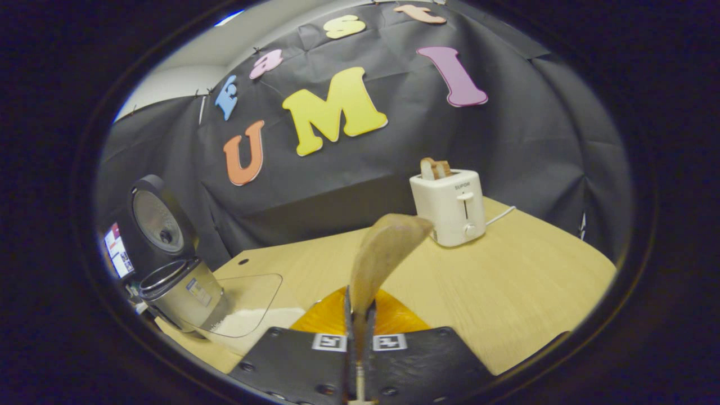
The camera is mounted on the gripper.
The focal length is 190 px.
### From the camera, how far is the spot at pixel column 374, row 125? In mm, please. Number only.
517

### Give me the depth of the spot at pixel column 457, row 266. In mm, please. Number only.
312

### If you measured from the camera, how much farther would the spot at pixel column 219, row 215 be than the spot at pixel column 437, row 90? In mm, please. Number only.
477

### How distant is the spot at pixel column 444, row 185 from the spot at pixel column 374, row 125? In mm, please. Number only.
336

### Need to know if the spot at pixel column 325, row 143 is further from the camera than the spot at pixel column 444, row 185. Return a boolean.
True

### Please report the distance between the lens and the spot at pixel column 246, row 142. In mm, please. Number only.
675

